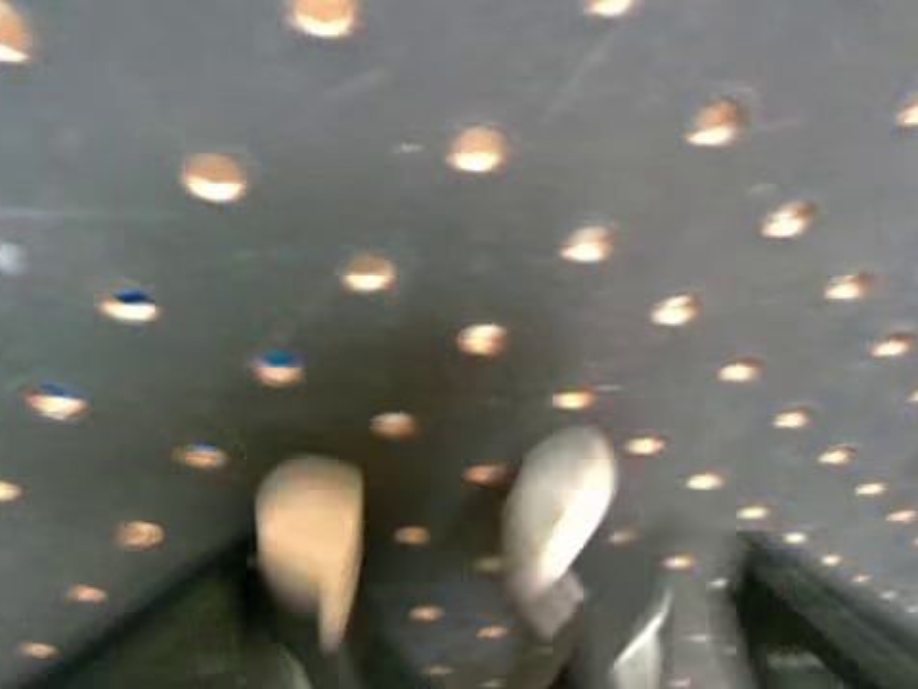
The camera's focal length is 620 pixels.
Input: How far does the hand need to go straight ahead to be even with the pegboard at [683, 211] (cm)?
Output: In the gripper's forward direction, the gap from the tips to the pegboard at [683, 211] measures 0.8 centimetres.
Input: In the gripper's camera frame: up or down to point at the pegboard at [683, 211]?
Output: To face the pegboard at [683, 211] head-on, the arm should shift in its camera frame up.
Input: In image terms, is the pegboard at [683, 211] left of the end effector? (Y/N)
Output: N
